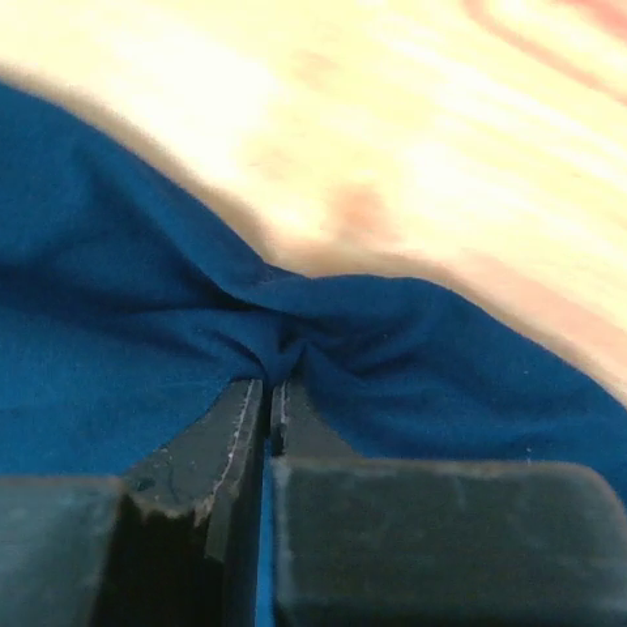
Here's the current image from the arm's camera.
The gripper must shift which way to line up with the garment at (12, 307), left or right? left
